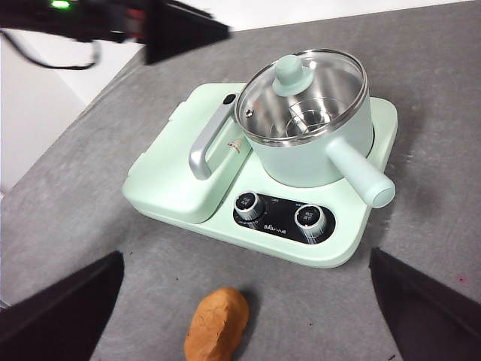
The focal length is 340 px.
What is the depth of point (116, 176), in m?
0.69
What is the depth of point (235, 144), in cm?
47.9
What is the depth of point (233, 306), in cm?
38.2
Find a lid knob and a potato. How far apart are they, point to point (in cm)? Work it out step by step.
Lid knob: pixel (294, 78), depth: about 37.4 cm
Potato: pixel (221, 316), depth: about 37.3 cm
Difference in the image plane: about 27.3 cm
Depth difference = 37.4 - 37.3 = 0.1 cm
Distance = sqrt(difference in the image plane^2 + depth difference^2) = sqrt(27.3^2 + 0.1^2) = 27.3 cm
